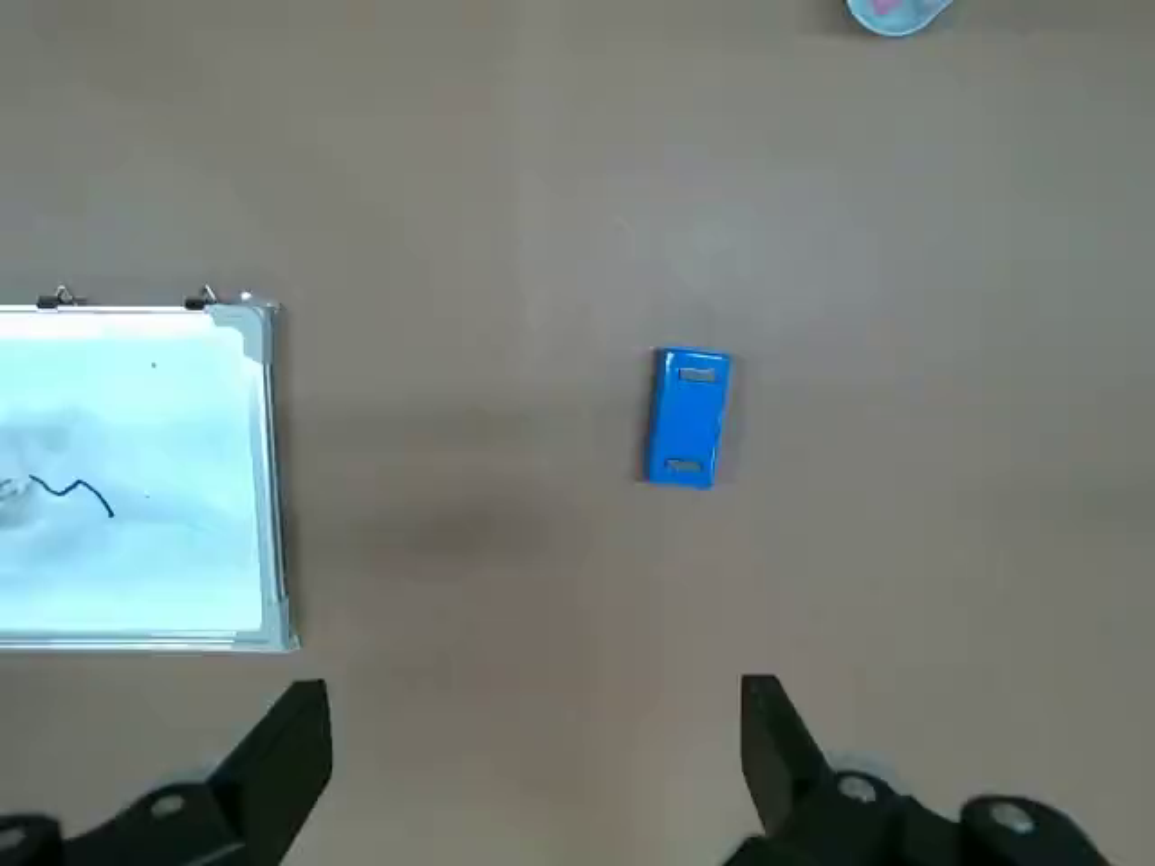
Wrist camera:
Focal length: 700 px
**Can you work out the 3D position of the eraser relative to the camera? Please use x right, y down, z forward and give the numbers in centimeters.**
(8.6, -1.3, 54.9)

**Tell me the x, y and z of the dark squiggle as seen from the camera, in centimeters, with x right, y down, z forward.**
(-43.1, 4.5, 58.5)

